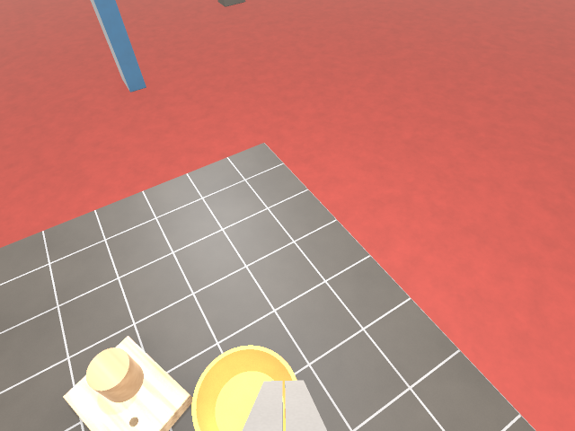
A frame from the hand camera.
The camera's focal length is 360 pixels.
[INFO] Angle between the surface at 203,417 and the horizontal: 69°
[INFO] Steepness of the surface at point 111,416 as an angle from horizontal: 0°
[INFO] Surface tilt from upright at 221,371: 23°
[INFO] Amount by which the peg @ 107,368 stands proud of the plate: 3 cm
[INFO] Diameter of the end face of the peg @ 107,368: 3 cm
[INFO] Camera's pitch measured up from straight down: 41°
